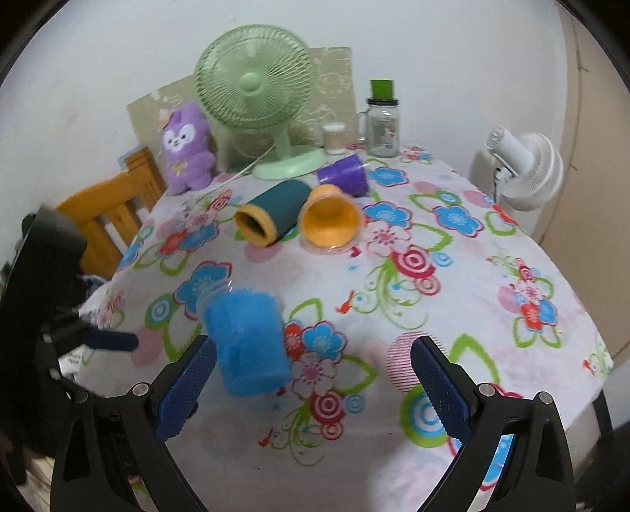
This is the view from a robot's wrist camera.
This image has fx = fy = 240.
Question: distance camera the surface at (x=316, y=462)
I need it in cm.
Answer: about 14.0 cm

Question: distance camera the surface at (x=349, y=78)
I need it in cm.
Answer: about 47.2 cm

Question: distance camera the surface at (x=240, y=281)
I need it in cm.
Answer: about 28.3 cm

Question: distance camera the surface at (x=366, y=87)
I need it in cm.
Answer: about 49.2 cm

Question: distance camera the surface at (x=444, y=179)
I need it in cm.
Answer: about 40.9 cm

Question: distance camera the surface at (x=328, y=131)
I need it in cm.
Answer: about 50.3 cm

